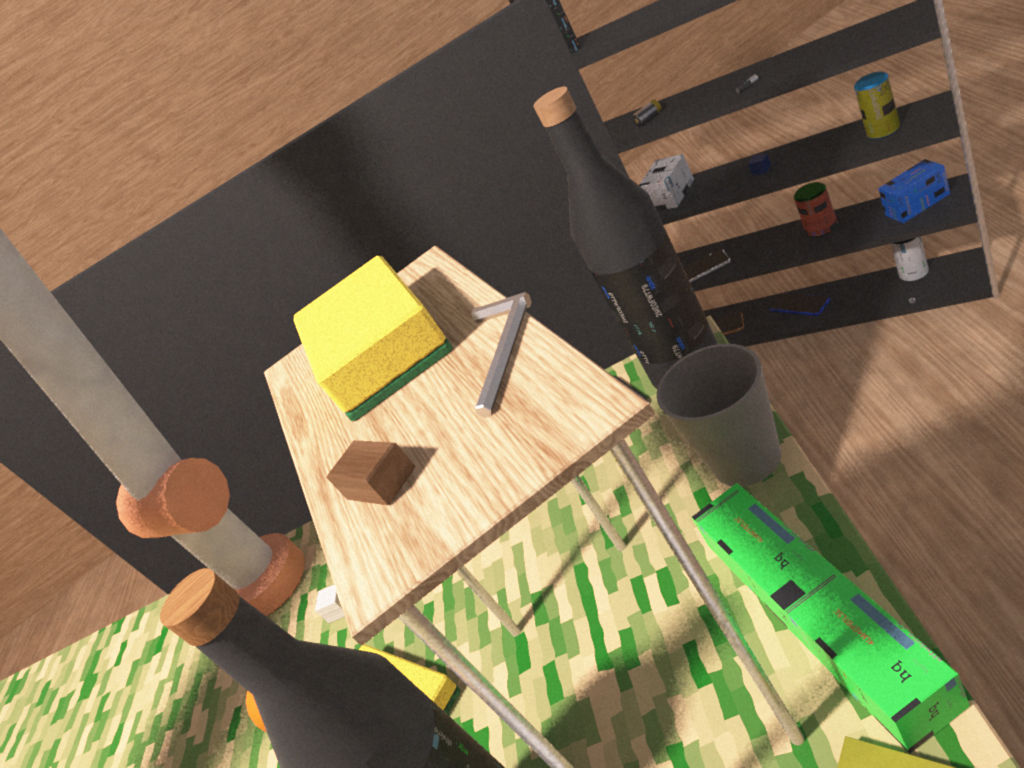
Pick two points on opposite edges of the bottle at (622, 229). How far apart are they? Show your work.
Real span ≈ 7.4 cm
Opposite edges: (580, 252), (656, 211)
Span in the image = √((656 - 580)² + (252 - 211)²) = 86 px
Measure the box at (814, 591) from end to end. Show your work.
Real span ≈ 20.3 cm
Opposite edges: (721, 495), (945, 725)
Span in the image = √((945 - 721)² + (725 - 495)²) = 321 px
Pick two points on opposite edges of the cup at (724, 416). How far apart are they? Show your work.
Real span ≈ 7.3 cm
Opposite edges: (676, 427), (770, 406)
Span in the image = √((770 - 676)² + (427 - 406)²) = 96 px
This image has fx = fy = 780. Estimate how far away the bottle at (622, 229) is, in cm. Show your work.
Distance = focal length × real span / span in the image = 780 × 7.4 / 86 = 67.1 cm
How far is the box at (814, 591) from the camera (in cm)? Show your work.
Distance = focal length × real span / span in the image = 780 × 20.3 / 321 = 49.3 cm
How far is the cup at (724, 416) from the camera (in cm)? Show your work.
Distance = focal length × real span / span in the image = 780 × 7.3 / 96 = 59.3 cm
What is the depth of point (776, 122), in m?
2.893
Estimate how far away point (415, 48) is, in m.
2.764
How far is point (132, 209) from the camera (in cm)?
259.7
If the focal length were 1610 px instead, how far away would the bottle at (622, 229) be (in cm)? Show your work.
Distance = focal length × real span / span in the image = 1610 × 7.4 / 86 = 138.5 cm
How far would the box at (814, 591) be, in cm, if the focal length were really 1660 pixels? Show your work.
Distance = focal length × real span / span in the image = 1660 × 20.3 / 321 = 105.0 cm
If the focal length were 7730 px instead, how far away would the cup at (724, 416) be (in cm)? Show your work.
Distance = focal length × real span / span in the image = 7730 × 7.3 / 96 = 587.8 cm
